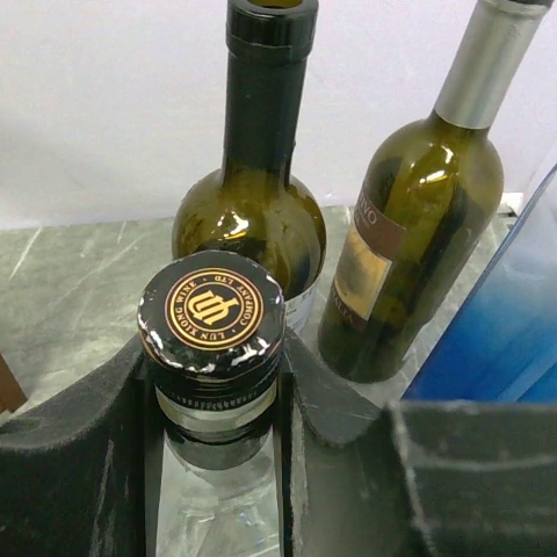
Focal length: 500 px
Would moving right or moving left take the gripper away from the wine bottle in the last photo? left
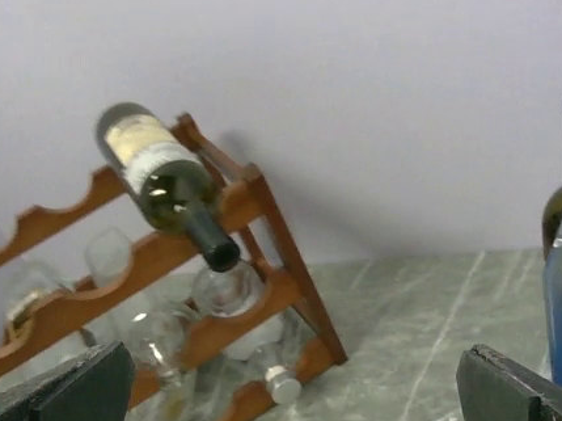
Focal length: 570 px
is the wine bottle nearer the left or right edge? left
